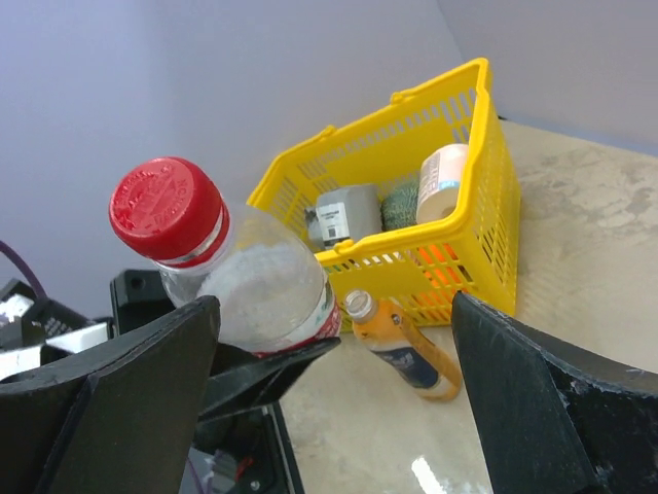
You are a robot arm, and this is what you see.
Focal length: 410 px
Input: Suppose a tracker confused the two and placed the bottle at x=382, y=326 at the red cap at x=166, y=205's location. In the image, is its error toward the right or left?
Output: left
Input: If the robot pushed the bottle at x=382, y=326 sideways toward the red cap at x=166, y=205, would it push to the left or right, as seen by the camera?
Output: left
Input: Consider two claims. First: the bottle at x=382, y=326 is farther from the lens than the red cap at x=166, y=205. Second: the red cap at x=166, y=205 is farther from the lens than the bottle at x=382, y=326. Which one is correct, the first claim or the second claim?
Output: the first claim
